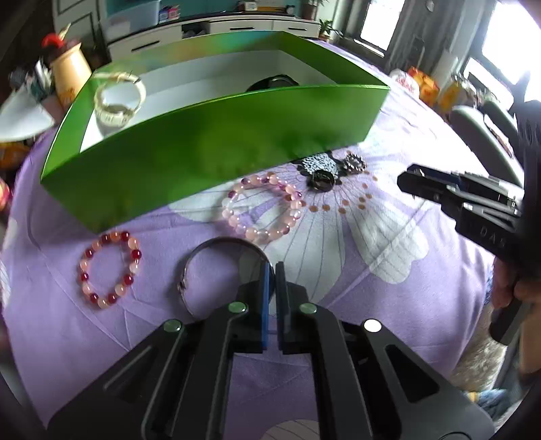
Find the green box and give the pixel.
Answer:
[216, 145]

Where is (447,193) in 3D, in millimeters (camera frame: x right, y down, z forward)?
(125, -15, 107)

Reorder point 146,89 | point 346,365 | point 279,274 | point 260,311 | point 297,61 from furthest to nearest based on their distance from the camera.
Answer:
point 297,61
point 146,89
point 279,274
point 260,311
point 346,365

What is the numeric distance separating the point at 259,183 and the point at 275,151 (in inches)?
1.09

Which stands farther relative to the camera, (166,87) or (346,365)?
(166,87)

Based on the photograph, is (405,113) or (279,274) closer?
(279,274)

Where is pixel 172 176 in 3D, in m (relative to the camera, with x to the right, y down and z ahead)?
(-0.063, -0.024, 0.122)

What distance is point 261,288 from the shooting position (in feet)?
0.309

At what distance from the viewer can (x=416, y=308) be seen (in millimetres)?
122

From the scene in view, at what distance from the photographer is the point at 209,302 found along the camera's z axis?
0.115 m

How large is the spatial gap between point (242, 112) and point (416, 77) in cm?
160.7

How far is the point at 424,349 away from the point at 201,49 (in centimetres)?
40.3

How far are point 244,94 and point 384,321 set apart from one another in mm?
170

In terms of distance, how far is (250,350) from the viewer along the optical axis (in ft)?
0.219

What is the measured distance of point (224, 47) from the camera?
214 mm

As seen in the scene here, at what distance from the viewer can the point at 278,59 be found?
10.35 inches

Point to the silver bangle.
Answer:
(203, 250)

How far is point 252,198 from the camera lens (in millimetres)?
154

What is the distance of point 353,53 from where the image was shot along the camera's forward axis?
1923 mm
